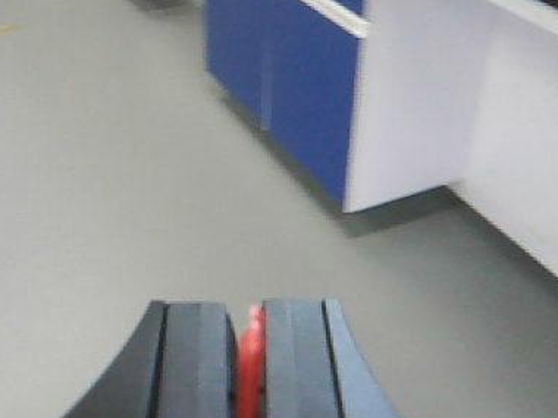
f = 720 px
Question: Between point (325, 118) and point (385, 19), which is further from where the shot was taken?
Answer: Point (325, 118).

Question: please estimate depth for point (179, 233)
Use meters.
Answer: 1.66 m.

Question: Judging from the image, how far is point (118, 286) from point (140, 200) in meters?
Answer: 0.30 m.

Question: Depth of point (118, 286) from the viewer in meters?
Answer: 1.52 m.

